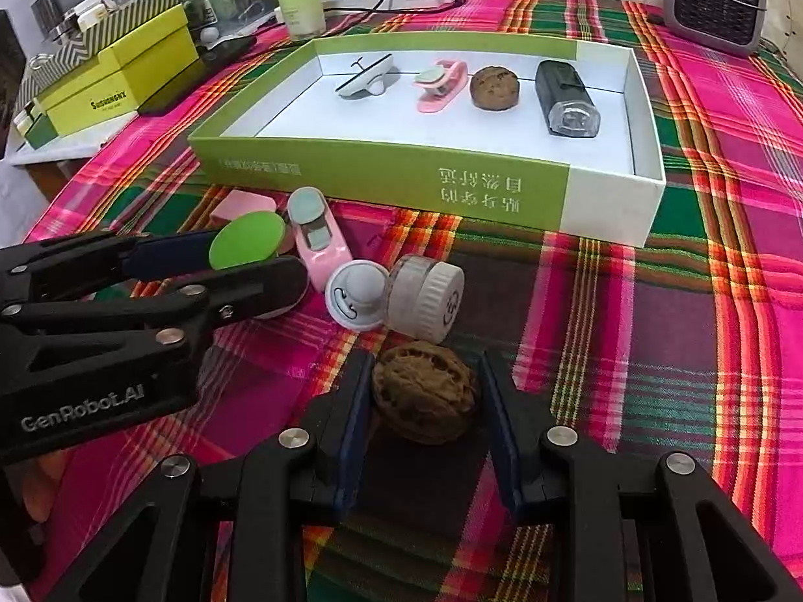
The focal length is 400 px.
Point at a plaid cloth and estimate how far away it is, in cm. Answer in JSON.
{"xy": [766, 239], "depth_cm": 13.9}
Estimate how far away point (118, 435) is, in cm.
12.2
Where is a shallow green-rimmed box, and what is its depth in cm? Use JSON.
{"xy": [549, 169], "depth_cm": 13.6}
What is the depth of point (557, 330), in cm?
13.3
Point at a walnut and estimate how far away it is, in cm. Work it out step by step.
Location: (423, 389)
Edge pixels: (372, 375), (474, 409)
Apparent span = √((474 − 372)² + (409 − 375)²) = 108 px
Actual span ≈ 3.0 cm
Depth = focal length × actual span / apparent span = 400 × 3.0 / 108 = 11.1 cm
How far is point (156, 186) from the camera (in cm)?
24.1
